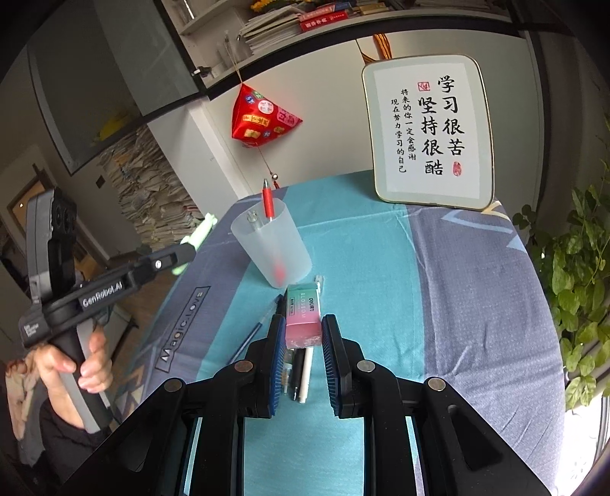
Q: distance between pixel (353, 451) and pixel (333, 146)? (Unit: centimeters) Roughly 70.9 centimeters in a straight line.
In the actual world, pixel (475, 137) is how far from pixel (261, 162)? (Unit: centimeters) I get 67.2 centimeters.
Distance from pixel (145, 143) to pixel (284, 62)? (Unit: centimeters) About 76.6 centimeters.
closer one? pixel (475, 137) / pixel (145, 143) Pixel (475, 137), I think.
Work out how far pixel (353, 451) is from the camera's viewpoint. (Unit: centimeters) It's roughly 14.1 centimeters from the lens.
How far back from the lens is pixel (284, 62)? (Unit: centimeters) About 48.0 centimeters from the camera.
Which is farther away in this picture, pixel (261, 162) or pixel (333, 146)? Pixel (261, 162) is further.
